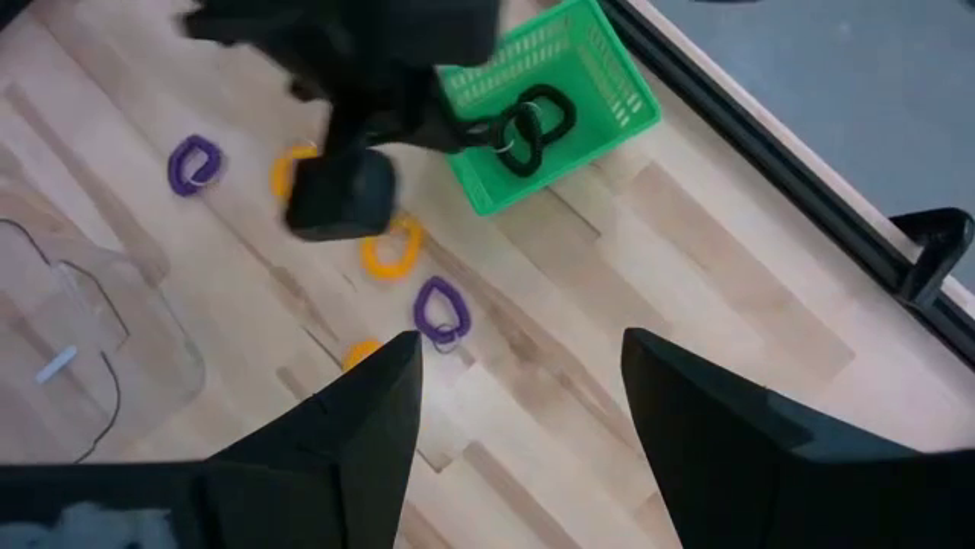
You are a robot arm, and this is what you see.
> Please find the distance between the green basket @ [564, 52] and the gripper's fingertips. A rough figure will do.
Distance is 37cm.
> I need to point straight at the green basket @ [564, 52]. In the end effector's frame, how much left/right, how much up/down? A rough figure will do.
The gripper should go 5cm to the right and 8cm up.
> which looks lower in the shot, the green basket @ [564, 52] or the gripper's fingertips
In the shot, the gripper's fingertips appear lower than the green basket @ [564, 52].
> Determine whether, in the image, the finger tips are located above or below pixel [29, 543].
In the image, the finger tips are above pixel [29, 543].
